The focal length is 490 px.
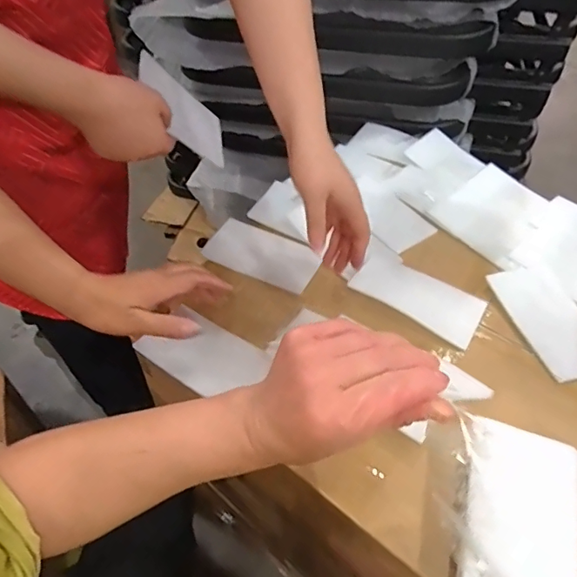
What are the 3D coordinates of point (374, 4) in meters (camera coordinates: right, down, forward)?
(0.139, -0.458, 0.765)

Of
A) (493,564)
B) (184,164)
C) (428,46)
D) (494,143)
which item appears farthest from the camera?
(184,164)

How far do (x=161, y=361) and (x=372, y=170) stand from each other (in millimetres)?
434

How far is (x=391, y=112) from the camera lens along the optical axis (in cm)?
92.6

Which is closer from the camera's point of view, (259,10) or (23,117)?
(259,10)

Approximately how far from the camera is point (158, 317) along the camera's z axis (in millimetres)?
445

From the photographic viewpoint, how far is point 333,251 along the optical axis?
21.28 inches

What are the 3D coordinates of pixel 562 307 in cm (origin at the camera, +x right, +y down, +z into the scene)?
(31.2, 2.1, 56.8)

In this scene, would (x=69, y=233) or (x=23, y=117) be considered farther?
(x=69, y=233)

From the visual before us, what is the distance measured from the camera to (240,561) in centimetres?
90.3

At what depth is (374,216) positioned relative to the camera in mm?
669

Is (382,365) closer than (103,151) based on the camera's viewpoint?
Yes

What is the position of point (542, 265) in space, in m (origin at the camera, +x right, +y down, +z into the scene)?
(0.318, -0.030, 0.620)

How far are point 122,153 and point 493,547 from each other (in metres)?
0.462

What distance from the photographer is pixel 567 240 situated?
2.126 feet

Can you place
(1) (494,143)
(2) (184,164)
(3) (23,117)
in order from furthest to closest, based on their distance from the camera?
(2) (184,164) → (1) (494,143) → (3) (23,117)

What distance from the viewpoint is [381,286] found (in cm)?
57.8

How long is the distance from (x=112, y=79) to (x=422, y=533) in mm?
461

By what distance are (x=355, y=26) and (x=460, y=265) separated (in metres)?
0.449

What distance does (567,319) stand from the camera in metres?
0.555

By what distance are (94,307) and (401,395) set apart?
0.287 m

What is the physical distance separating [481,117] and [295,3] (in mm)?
662

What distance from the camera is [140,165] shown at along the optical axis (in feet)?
5.521
